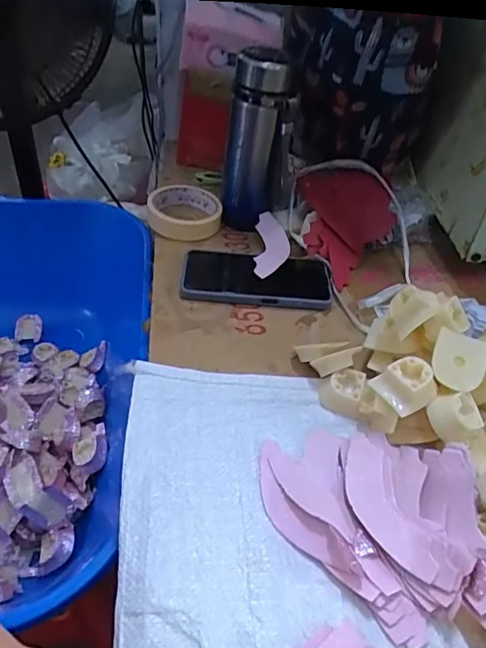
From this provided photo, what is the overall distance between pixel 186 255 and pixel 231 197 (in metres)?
0.10

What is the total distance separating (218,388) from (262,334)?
0.282 ft

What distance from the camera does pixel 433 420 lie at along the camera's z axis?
15.66 inches

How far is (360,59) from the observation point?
513mm

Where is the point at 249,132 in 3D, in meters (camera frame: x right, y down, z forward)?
(0.007, -0.217, 0.571)

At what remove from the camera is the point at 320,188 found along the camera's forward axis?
2.071 feet

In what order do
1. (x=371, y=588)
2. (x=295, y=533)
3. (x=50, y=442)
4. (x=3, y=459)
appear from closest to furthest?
(x=371, y=588)
(x=295, y=533)
(x=3, y=459)
(x=50, y=442)

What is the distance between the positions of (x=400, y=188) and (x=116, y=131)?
110.2cm

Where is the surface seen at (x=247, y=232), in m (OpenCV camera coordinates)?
(0.006, -0.116, 0.639)

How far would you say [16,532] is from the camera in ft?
1.75

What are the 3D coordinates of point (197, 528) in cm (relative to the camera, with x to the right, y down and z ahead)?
(-3.3, 14.6, 35.9)

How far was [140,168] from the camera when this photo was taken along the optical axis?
4.279 ft

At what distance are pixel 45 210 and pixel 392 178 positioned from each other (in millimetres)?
525

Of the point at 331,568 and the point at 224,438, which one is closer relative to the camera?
the point at 331,568

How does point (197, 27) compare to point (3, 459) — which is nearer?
point (3, 459)

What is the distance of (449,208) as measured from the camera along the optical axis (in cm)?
61.0

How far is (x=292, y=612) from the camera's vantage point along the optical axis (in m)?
0.33

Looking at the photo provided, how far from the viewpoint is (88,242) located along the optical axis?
2.952 ft

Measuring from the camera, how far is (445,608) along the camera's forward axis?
317 mm

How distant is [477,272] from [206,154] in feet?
1.31

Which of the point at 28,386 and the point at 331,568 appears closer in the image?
the point at 331,568

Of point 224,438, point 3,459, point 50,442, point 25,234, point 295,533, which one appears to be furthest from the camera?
point 25,234

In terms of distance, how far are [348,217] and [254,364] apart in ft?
0.81
